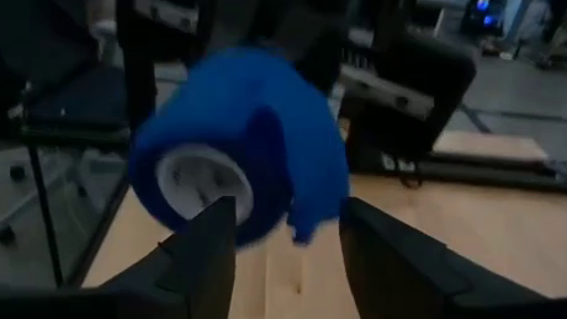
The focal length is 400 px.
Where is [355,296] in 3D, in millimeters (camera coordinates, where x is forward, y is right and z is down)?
(95, 16, 32)

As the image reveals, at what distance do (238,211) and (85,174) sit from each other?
1.658 metres

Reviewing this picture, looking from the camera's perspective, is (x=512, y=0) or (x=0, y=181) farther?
(x=512, y=0)

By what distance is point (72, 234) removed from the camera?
138.7cm

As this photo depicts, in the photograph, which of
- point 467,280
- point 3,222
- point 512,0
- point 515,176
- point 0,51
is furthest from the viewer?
point 512,0

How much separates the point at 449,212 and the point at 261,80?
0.572 meters

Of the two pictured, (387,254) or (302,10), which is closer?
(387,254)

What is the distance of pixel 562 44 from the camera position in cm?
417.5

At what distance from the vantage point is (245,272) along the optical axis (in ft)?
1.564

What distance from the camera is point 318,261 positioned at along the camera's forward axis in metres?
0.507

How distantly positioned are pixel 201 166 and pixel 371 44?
118mm

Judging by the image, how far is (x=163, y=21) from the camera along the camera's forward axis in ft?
0.725

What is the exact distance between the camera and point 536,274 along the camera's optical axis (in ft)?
1.788

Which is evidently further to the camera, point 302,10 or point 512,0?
point 512,0

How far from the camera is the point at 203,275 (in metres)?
0.065

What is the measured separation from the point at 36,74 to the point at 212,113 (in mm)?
1411

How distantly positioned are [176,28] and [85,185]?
1519 mm

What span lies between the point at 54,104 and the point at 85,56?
1.111 ft

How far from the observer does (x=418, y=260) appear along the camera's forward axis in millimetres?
72

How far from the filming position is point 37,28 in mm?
1278

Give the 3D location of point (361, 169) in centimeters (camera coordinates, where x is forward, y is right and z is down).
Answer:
(67.7, 12.8, 1.6)

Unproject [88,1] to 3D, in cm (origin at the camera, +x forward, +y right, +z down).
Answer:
(150.1, -77.6, -62.7)

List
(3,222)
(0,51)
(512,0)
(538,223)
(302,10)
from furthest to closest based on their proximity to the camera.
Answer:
(512,0), (3,222), (538,223), (0,51), (302,10)
